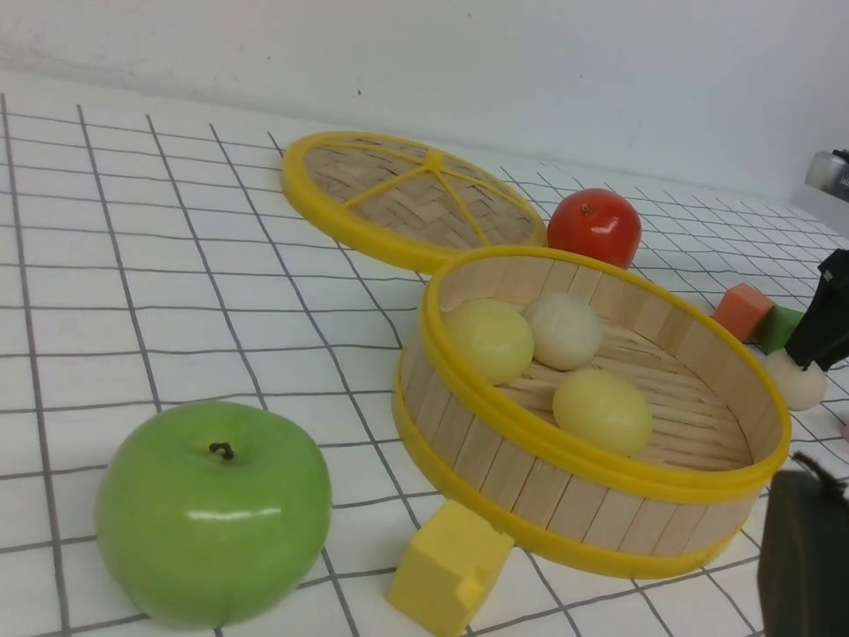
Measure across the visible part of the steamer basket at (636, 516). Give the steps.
Actual size ≈ 20.1 cm
Opposite edges: (422, 302), (745, 518)
Size in pixels = √((745 - 422)² + (518 - 302)²) = 389 px
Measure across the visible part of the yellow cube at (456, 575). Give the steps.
Actual size ≈ 3.9 cm
Opposite edges: (410, 545), (487, 596)
Size in pixels = √((487 - 410)² + (596 - 545)²) = 92 px
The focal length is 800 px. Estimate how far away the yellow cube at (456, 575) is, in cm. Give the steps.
Distance = focal length · actual size / size in pixels = 800 · 3.9 / 92 = 33.9 cm
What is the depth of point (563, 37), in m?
0.81
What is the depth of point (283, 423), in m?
0.30
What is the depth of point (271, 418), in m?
0.30
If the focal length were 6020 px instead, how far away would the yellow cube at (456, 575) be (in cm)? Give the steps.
Distance = focal length · actual size / size in pixels = 6020 · 3.9 / 92 = 255.2 cm
